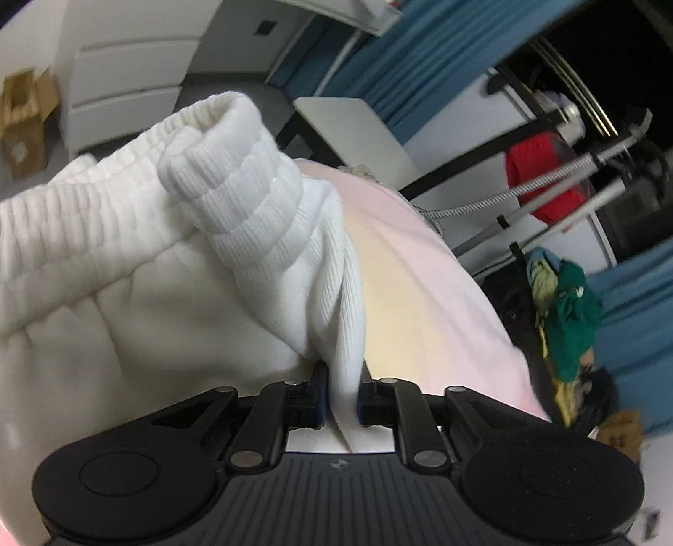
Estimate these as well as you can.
Along the camera's viewing axis, point <489, 99> is 1.24 m out.
Of the two, point <190, 79> and point <380, 78>, the farther is point <380, 78>.
In the real scene, point <468, 196> and point <437, 82> are separated by 0.60 m, point to point.
